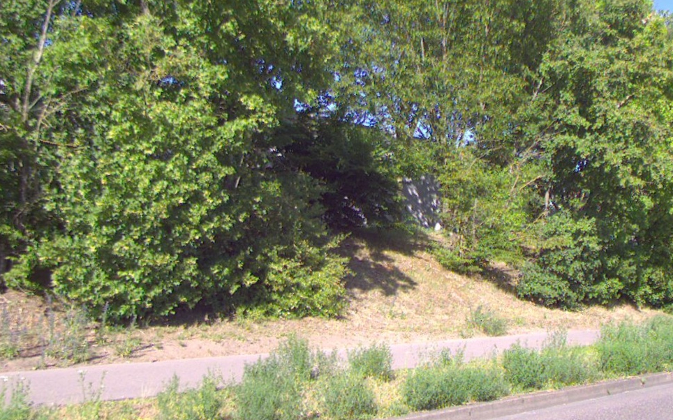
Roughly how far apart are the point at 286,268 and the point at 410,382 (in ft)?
19.6

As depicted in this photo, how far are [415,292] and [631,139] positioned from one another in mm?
6502

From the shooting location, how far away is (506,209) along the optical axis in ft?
59.2

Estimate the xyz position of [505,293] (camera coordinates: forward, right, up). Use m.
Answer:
(17.91, 4.39, -2.10)

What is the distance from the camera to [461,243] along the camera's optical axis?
746 inches

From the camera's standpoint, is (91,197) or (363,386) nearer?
(363,386)

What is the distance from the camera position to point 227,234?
472 inches

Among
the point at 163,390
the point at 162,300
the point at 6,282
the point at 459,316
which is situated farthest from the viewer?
the point at 459,316

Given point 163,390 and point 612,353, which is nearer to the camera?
point 163,390

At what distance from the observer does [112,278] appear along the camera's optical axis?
10249mm

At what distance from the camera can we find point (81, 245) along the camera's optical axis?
9.90 metres

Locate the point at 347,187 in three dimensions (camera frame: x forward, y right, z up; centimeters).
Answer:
(1796, 27, 54)

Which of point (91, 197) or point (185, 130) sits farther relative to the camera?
point (185, 130)

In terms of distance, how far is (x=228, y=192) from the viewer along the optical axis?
1160cm

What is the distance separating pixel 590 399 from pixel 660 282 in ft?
44.7

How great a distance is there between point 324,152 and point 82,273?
8.07 meters

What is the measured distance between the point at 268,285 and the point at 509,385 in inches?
239

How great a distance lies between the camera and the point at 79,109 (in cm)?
1059

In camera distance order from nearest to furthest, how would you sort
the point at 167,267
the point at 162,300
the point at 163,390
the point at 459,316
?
the point at 163,390 → the point at 167,267 → the point at 162,300 → the point at 459,316

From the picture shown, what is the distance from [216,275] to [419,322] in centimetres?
470

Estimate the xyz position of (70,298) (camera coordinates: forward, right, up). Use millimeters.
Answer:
(10756, -4166, -1331)

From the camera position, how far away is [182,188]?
10381mm

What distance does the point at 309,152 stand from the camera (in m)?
18.3
